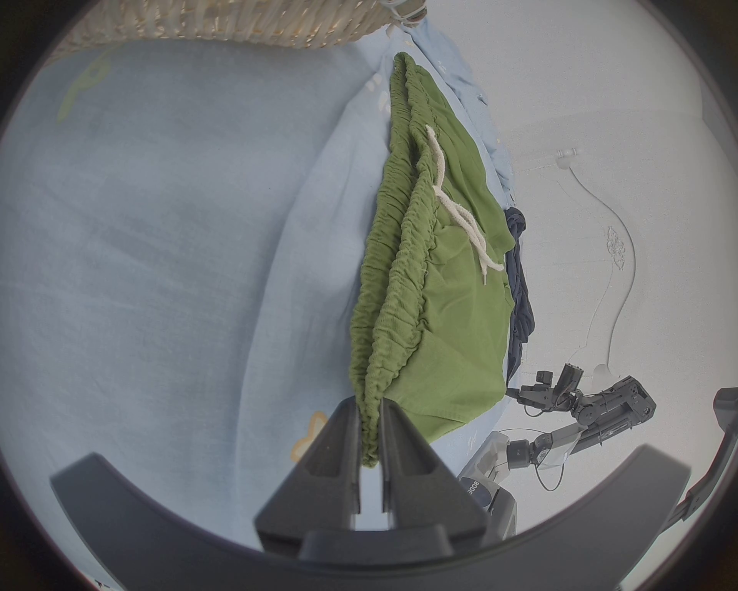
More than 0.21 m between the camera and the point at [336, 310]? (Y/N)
N.

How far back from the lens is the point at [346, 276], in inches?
4.0 in.

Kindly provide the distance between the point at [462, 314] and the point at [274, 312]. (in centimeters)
About 12.8 cm, straight-line.

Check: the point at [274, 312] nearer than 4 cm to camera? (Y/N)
N.

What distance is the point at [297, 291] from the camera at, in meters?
0.082 m from the camera.

